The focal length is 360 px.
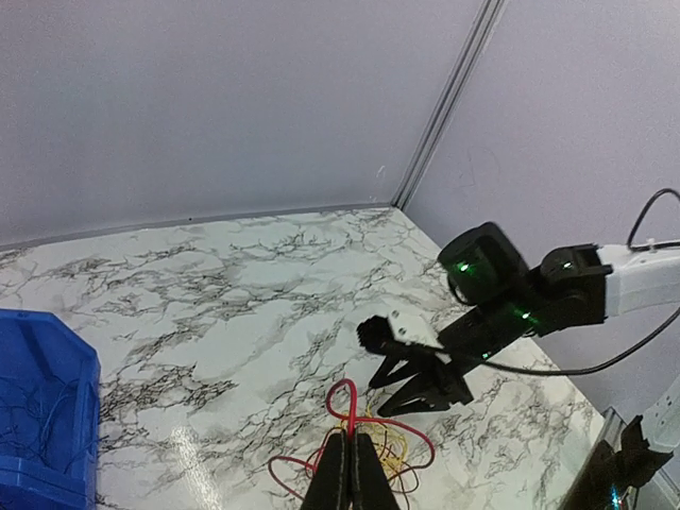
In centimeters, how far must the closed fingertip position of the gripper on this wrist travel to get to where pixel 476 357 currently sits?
29.1

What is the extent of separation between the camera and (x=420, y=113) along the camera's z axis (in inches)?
30.14

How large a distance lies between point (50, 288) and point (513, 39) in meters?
0.97

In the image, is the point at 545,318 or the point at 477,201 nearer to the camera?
the point at 545,318

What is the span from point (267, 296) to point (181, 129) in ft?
0.97

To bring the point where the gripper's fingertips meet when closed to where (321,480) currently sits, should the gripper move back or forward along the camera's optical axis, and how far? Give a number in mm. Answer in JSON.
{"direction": "back", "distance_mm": 25}

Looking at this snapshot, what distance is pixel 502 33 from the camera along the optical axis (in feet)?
2.10

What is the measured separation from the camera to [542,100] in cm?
61.3

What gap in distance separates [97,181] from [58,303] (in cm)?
20.1

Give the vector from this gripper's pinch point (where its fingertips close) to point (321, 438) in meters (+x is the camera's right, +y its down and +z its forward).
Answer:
(-0.030, 0.148, 0.284)

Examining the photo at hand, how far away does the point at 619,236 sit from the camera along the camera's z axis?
541 mm

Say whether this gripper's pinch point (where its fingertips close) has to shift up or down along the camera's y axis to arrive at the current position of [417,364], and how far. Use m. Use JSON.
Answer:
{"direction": "down", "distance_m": 0.052}

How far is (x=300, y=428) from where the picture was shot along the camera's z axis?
1.242 feet

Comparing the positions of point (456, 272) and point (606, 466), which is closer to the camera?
point (456, 272)

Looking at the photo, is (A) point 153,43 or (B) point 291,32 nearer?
(A) point 153,43

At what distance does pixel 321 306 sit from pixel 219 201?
28.1cm

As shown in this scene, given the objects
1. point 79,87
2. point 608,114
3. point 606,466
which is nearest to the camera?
point 79,87

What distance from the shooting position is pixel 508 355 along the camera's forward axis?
0.60 meters

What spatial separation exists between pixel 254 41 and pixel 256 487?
0.58m

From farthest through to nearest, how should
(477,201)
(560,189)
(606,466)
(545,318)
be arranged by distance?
(477,201) → (560,189) → (606,466) → (545,318)

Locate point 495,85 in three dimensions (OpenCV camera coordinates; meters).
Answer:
(0.332, -0.393, 0.687)

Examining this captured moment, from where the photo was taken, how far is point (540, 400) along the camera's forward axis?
528 mm

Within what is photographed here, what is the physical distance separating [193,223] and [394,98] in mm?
474

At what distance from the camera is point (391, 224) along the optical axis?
2.684 feet

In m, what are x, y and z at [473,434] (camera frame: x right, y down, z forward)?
(0.176, 0.239, 0.440)

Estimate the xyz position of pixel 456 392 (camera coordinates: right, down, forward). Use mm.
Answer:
(113, 134, 341)

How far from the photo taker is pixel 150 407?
1.085ft
